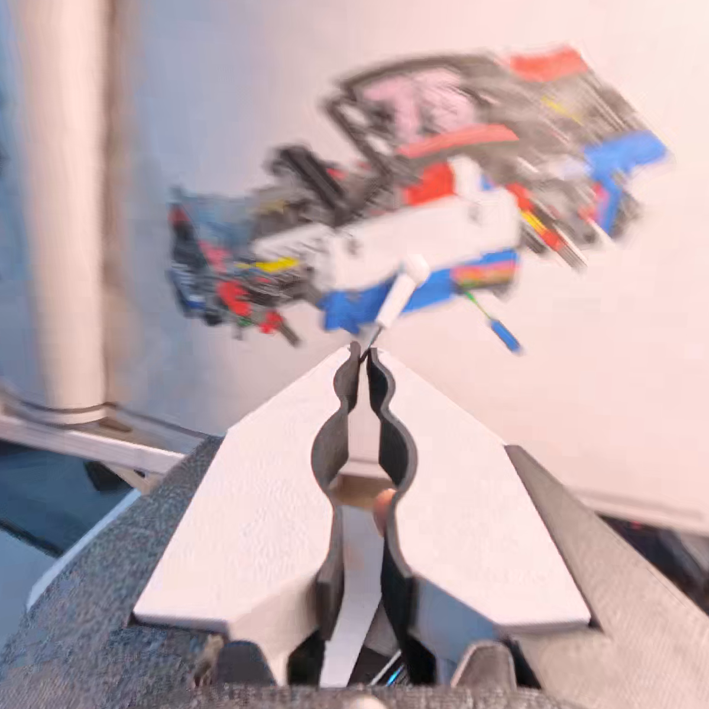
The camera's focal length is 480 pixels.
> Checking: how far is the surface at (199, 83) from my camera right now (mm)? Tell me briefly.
That's 180 mm.
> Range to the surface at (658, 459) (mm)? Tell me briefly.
Roughly 155 mm.
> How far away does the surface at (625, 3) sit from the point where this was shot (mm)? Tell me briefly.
151 mm.
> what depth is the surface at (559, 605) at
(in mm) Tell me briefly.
That's 62 mm.
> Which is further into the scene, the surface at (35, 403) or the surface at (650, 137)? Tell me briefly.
The surface at (35, 403), it's more distant.
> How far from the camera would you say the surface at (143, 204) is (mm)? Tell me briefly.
It's 191 mm away.
